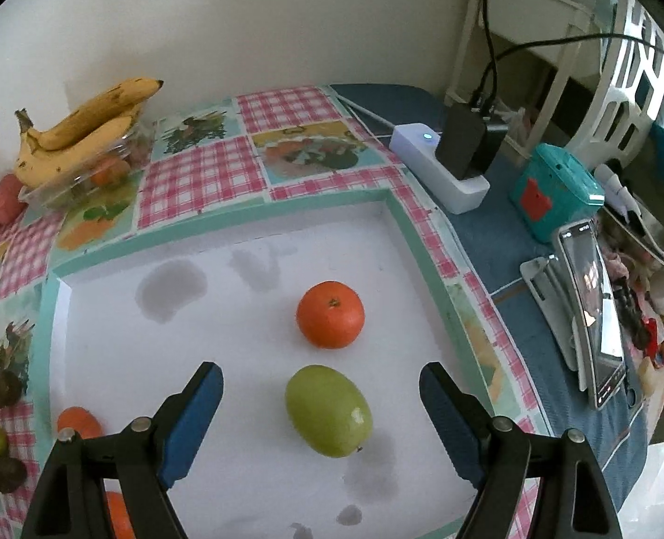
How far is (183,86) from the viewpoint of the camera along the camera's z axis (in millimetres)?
311

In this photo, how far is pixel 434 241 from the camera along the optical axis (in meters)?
0.225

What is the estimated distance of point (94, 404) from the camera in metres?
0.132

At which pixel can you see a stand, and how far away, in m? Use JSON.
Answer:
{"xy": [554, 304], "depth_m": 0.200}

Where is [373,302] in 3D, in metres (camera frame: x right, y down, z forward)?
(0.028, 0.022, 0.191)

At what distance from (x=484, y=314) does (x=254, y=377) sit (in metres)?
0.171

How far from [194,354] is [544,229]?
0.329m

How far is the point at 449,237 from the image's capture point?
0.751 feet

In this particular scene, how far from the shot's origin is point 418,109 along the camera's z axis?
37.3cm

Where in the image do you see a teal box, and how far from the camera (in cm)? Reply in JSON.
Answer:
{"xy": [554, 192], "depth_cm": 20.8}

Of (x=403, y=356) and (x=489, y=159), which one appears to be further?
(x=489, y=159)

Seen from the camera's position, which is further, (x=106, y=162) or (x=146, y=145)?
(x=146, y=145)

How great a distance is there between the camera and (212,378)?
9.6 centimetres

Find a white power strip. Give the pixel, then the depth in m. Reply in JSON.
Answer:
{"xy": [438, 174], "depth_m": 0.247}

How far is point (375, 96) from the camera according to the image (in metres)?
0.383

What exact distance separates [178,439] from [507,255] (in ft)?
0.898

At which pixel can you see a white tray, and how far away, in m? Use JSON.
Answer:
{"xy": [227, 323], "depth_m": 0.175}

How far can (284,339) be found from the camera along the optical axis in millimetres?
173

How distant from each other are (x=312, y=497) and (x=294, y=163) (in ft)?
0.868

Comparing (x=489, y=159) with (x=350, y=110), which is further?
(x=350, y=110)

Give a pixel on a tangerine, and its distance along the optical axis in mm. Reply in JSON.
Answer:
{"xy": [330, 313], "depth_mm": 150}

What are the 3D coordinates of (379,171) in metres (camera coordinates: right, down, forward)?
(0.044, -0.091, 0.255)
